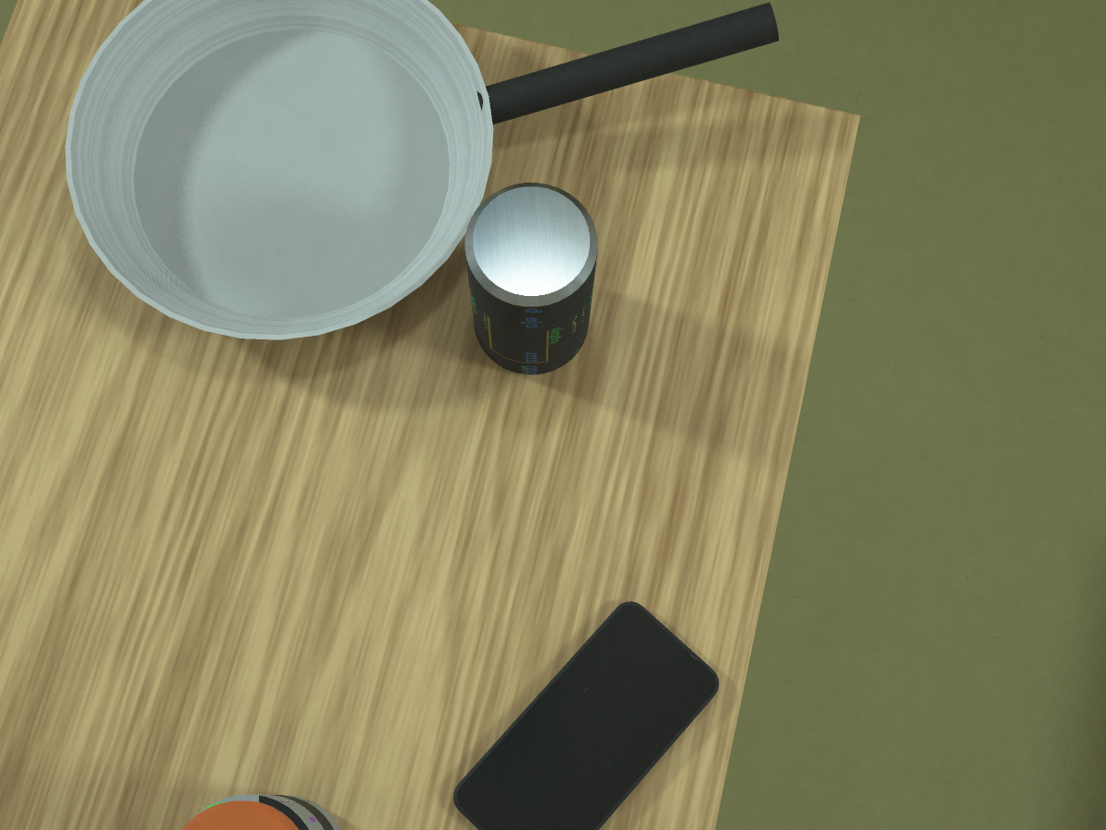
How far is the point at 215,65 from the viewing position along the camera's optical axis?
838 mm

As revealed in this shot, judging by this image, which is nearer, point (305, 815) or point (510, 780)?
point (305, 815)

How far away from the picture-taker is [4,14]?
191.0cm

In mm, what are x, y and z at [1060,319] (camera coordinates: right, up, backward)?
(663, 125, -1814)

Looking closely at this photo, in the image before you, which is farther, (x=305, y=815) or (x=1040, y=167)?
(x=1040, y=167)

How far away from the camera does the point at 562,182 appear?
2.708ft

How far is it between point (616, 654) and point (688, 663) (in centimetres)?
3.9

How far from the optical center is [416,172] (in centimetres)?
82.1

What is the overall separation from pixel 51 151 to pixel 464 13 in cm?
118.0

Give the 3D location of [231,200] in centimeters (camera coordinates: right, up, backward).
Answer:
(-18.9, 12.6, -81.5)

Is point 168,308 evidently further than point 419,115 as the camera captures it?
No

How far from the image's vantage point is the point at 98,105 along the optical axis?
2.614 ft

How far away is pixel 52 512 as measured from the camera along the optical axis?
76.8cm

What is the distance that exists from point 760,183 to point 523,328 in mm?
204

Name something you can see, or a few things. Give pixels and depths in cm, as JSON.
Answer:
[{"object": "can", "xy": [531, 276], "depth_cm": 67.9}]

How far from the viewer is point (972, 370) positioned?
5.885 feet

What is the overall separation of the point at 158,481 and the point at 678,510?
0.952 feet

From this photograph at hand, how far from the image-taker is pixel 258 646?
75.0 centimetres
